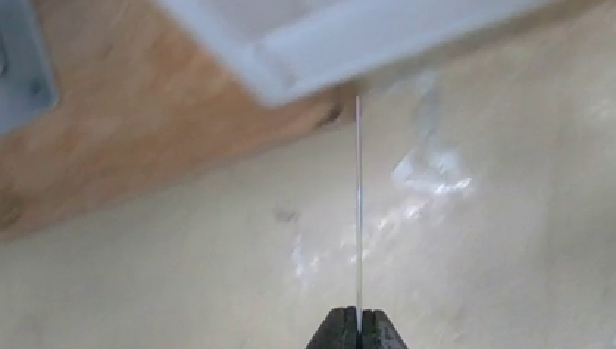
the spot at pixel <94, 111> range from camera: 353mm.
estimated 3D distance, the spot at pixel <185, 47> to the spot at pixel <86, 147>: 91mm.
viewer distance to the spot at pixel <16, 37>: 375mm.
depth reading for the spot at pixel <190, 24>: 221mm.
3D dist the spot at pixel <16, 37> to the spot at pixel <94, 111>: 67mm.
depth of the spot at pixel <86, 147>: 362mm.
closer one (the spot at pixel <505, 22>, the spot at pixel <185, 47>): The spot at pixel <505, 22>.
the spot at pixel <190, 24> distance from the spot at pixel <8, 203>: 245mm.
